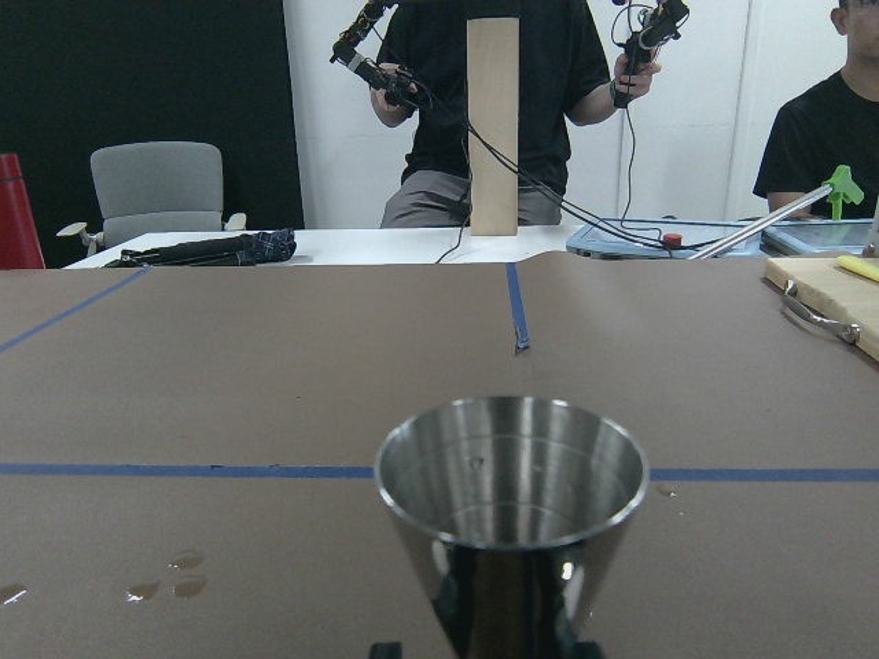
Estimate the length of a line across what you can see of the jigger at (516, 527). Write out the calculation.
Physical size ≈ 3.7 cm
Edge pixels: (396, 527), (624, 527)
Size in pixels = 624 − 396 = 228 px
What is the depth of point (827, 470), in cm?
30.9
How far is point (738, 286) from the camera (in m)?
0.581
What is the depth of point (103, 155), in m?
2.217
